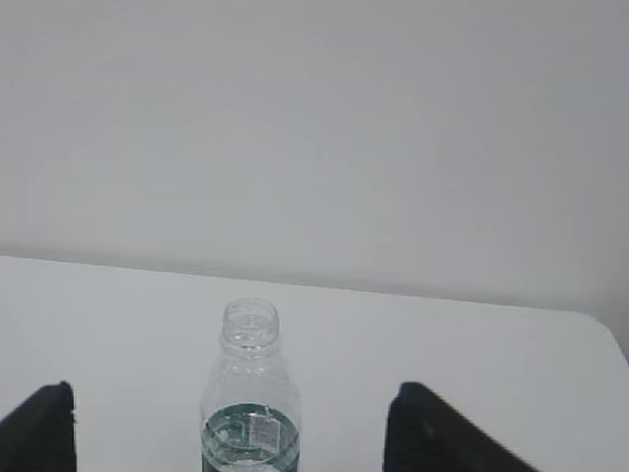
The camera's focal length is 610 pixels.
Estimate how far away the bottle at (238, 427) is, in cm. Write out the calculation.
Actual span: about 5.5 cm
Edges: (202, 428), (299, 426)
Apparent span = sqrt((299 - 202)^2 + (428 - 426)^2) = 97 px
Distance from the camera = focal length * actual span / apparent span = 610 * 5.5 / 97 = 34.6 cm
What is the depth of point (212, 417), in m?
0.34
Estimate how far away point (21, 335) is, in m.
0.57
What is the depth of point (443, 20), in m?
0.51
